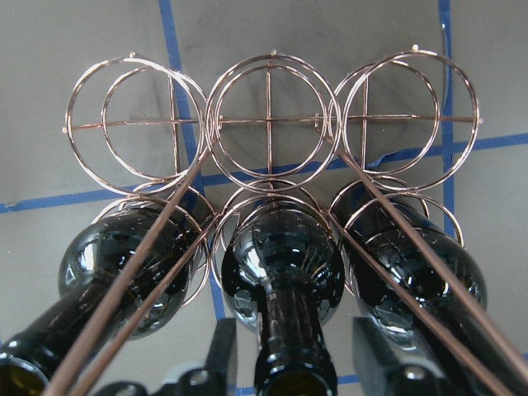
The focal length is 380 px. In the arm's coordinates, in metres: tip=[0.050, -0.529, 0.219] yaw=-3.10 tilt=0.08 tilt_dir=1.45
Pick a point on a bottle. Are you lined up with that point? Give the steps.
Bottle: pixel (283, 271)
Going straight down, the gripper lands at: (294, 338)
Offset right in the picture ~ -0.003 m
Offset up in the picture ~ 0.012 m
Picture right, in the arm's axes = (cos(yaw), sin(yaw)) = (cos(-3.10), sin(-3.10)) = (-0.999, -0.042)
Picture up, in the arm's axes = (-sin(yaw), cos(yaw)) = (0.042, -0.999)
Move = offset right * picture right + offset up * picture up = -0.003 * (-0.999, -0.042) + 0.012 * (0.042, -0.999) = (0.004, -0.012) m
Goal = tip + move = (0.050, -0.529) + (0.004, -0.012) = (0.054, -0.541) m
Length of the move = sqrt(0.004**2 + (-0.012)**2) = 0.013 m
Lined up (within 0.02 m)? 0.013 < 0.02, so yes
